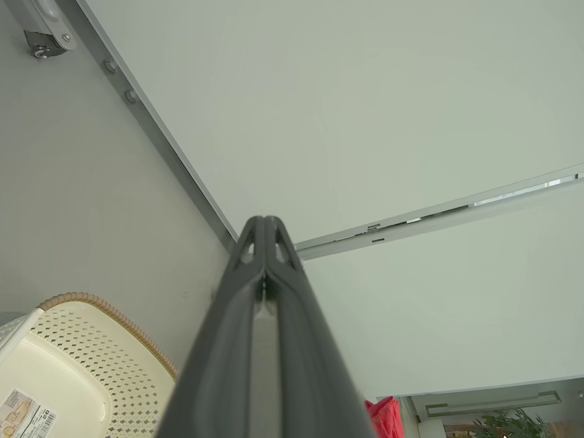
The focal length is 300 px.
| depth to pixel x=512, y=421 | 15.9 ft |
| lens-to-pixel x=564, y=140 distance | 2.4 ft |
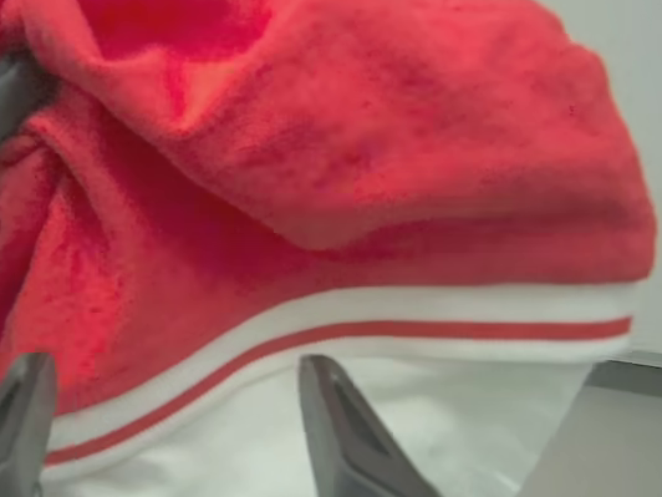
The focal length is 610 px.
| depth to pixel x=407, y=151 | 0.4 ft |
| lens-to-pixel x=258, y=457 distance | 0.4 ft |
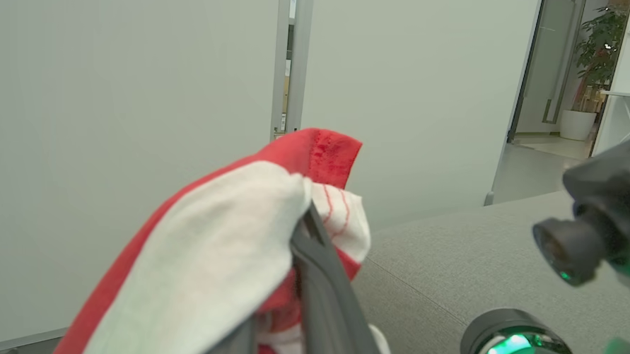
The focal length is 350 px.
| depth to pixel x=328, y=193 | 0.4 ft |
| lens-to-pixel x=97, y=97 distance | 1.9 ft |
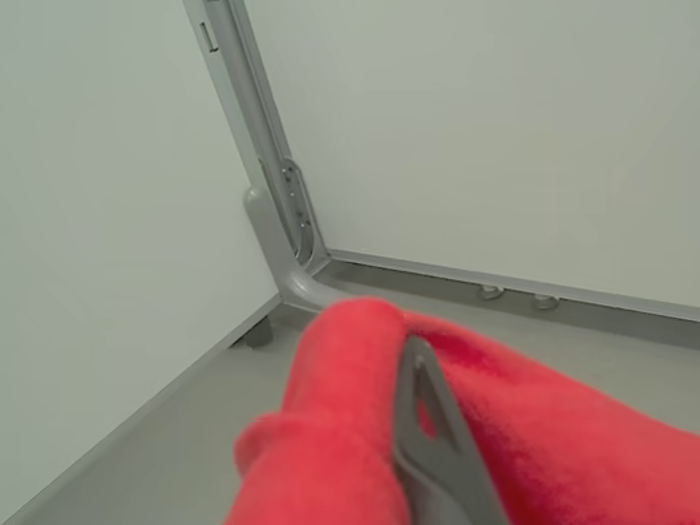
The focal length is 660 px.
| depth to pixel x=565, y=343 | 2.8 ft |
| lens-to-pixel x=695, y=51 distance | 2.0 ft |
